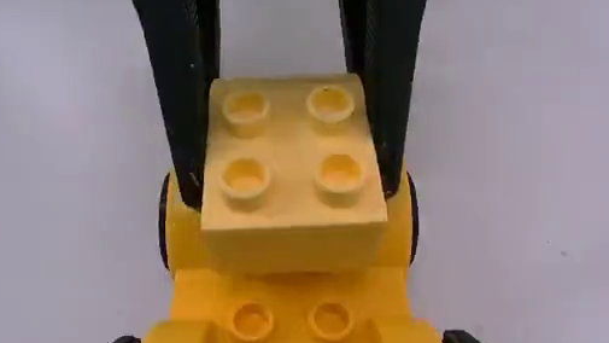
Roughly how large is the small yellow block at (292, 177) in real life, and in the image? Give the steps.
Real size ≈ 4.1 cm
Opposite edges: (290, 79), (295, 271)
Size in pixels = √((295 − 290)² + (271 − 79)²) = 192 px
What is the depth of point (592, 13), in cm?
21.5
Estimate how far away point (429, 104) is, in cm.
17.4
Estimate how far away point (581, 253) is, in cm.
13.3
